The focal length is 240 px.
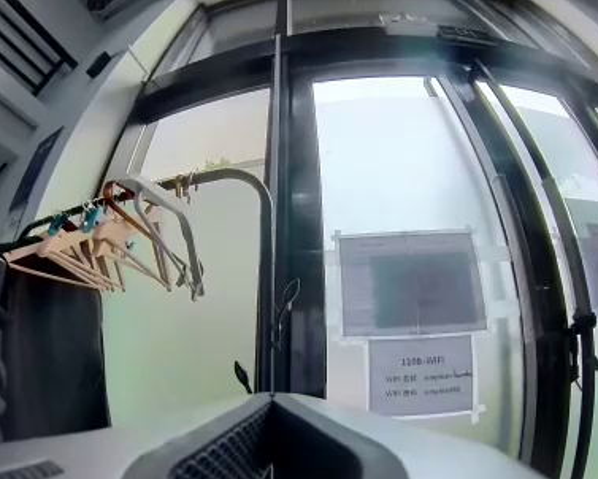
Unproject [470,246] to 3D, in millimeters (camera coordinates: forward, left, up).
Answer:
(645, -512, -10)

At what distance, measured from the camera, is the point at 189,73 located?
1168 millimetres

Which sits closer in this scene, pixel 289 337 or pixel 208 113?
pixel 289 337

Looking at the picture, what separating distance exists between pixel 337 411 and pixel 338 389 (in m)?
0.581

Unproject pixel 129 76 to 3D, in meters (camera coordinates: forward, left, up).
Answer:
(1.132, 0.996, 1.027)

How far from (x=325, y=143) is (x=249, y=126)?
0.406 metres

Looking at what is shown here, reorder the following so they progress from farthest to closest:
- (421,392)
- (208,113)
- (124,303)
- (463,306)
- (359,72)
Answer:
(208,113) → (359,72) → (124,303) → (463,306) → (421,392)

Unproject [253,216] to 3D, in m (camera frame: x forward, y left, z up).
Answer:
(0.827, 0.159, 0.082)

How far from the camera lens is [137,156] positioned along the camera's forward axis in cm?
117.2

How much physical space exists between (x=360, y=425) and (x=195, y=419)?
0.061 meters

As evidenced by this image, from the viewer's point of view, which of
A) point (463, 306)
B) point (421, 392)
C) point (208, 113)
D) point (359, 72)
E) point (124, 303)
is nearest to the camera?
point (421, 392)

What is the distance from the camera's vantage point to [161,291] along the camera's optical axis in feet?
2.485

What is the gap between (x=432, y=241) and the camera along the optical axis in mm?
670

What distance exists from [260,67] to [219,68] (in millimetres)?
222

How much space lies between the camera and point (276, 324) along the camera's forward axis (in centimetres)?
36.2

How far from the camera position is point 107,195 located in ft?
0.865

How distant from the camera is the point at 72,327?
493 mm

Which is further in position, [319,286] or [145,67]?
[145,67]

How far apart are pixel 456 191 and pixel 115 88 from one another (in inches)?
67.37

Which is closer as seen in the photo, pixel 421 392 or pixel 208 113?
pixel 421 392

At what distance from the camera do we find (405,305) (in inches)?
24.16

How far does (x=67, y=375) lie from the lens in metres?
0.436

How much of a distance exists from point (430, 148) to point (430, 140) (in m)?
0.041
